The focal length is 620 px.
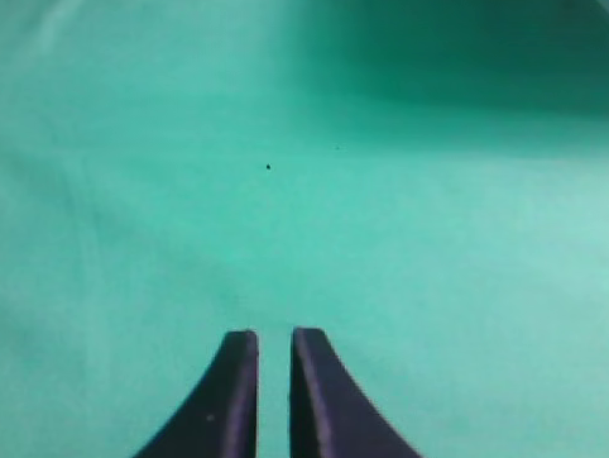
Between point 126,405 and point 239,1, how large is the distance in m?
0.44

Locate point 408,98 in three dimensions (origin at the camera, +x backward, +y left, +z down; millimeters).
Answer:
(-456, -75, -95)

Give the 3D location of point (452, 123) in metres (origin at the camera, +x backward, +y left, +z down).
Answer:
(-0.431, -0.101, -0.072)

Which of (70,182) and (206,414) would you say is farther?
(70,182)

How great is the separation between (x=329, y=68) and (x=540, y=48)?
0.595 feet

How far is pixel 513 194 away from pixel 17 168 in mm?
298

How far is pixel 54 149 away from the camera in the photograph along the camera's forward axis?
0.39 metres

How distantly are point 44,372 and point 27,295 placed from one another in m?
0.05

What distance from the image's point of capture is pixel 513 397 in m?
0.27

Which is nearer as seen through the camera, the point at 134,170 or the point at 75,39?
the point at 134,170

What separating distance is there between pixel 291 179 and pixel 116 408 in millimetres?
175

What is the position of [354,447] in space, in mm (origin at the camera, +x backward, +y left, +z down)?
(-80, -6, 27)

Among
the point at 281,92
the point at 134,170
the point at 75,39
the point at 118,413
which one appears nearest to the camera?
the point at 118,413

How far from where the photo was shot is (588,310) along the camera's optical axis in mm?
306

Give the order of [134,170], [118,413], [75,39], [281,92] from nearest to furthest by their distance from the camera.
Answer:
[118,413]
[134,170]
[281,92]
[75,39]

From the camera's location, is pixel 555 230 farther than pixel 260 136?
No

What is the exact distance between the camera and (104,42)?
0.51 m

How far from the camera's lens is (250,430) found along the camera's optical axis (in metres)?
0.10

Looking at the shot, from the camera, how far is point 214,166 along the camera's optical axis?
38.1 centimetres

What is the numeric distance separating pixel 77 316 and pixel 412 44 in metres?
0.36

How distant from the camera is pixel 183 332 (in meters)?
0.28

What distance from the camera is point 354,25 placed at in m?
0.55

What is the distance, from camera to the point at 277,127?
41.9cm
